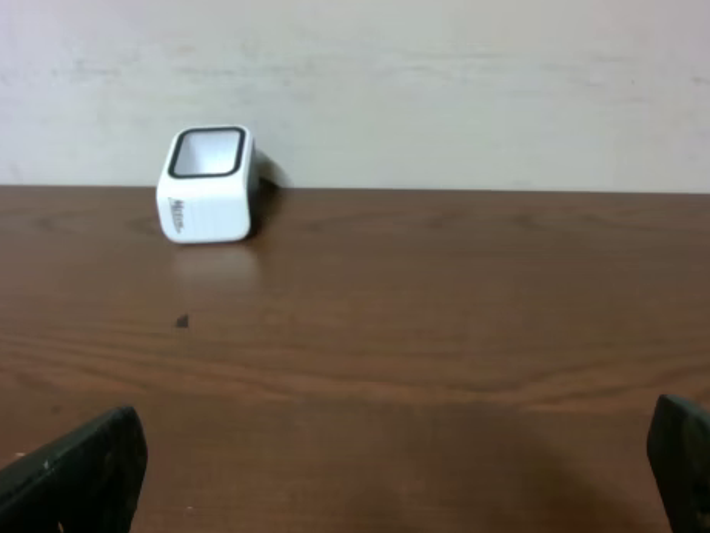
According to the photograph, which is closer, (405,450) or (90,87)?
(405,450)

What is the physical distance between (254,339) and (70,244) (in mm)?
270

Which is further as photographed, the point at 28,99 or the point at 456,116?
the point at 28,99

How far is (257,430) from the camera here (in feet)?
0.999

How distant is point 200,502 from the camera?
26.6cm

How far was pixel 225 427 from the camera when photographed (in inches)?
12.14

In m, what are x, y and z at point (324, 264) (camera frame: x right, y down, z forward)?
(-0.028, -0.002, 0.469)

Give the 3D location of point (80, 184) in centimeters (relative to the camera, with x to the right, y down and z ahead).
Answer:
(-35.3, -10.6, 66.6)

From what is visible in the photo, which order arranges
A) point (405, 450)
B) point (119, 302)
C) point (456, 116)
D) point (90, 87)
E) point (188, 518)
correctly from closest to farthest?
point (188, 518), point (405, 450), point (119, 302), point (456, 116), point (90, 87)

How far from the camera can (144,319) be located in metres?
0.408

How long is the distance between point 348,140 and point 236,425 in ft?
1.229

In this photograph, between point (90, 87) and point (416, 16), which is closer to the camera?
point (416, 16)

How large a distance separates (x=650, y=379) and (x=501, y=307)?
0.390 ft

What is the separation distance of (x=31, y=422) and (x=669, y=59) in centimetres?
63.5

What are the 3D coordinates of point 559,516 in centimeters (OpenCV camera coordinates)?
(10.3, 12.6, 24.4)

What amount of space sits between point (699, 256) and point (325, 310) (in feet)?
1.160

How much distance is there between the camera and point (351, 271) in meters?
0.453

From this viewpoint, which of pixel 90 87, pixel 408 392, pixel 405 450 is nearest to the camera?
pixel 405 450

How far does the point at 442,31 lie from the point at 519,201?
0.204m

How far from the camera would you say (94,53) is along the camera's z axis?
0.573 m

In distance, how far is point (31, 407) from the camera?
33.2 cm

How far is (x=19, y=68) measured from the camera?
59.5 cm

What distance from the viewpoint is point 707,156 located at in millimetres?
537
